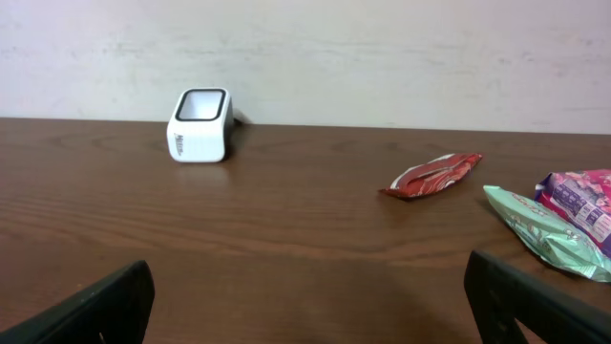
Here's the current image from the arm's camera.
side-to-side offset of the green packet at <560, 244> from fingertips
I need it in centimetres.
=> Right 22.9 cm.
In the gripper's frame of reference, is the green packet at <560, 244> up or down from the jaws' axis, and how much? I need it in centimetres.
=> Down 10.2 cm.
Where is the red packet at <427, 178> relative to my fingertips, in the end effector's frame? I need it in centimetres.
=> Right 16.0 cm, then down 10.5 cm, then forward 29.3 cm.
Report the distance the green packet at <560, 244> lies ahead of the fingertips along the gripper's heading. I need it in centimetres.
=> 15.1 cm.
